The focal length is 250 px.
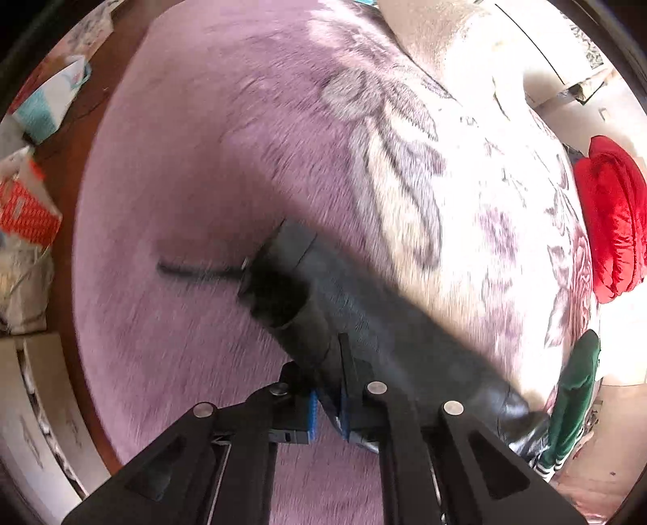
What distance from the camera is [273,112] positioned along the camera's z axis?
0.138 m

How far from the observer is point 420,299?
148 millimetres

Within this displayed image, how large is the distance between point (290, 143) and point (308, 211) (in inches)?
1.87

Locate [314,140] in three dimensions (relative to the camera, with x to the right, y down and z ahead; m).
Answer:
(-0.005, -0.083, 0.143)

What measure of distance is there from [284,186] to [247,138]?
41 mm

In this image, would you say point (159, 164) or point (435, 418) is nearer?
point (435, 418)

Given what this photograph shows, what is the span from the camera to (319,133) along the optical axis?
0.473 ft

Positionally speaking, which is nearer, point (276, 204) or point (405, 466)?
point (405, 466)

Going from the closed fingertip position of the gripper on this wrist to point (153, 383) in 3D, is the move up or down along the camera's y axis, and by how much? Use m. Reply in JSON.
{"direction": "down", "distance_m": 0.027}

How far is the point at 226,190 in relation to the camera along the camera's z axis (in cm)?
12.5

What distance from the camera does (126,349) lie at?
0.098 metres

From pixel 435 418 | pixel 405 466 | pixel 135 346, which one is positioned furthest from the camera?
pixel 135 346

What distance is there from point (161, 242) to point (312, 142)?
0.109 metres

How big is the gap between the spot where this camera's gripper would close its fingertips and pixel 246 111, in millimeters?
149

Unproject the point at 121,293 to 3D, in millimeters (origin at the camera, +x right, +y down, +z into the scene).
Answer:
(-110, 13, 102)

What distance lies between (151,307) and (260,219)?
7.6cm

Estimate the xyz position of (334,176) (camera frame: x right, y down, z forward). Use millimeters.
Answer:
(8, -57, 143)

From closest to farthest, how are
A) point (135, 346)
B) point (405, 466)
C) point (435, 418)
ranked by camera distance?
point (405, 466)
point (435, 418)
point (135, 346)

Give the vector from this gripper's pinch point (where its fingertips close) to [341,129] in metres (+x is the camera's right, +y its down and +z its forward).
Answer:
(0.013, -0.131, 0.018)

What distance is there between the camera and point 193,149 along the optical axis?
0.122 m

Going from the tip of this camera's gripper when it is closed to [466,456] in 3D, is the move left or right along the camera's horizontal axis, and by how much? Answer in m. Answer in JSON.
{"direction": "right", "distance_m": 0.037}

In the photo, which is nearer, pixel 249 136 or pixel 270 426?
pixel 270 426

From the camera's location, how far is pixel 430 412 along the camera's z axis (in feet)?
0.209

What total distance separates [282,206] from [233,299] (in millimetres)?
57

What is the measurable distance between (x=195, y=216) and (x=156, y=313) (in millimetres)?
56

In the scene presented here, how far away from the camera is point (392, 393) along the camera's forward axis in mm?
70

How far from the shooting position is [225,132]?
0.422ft
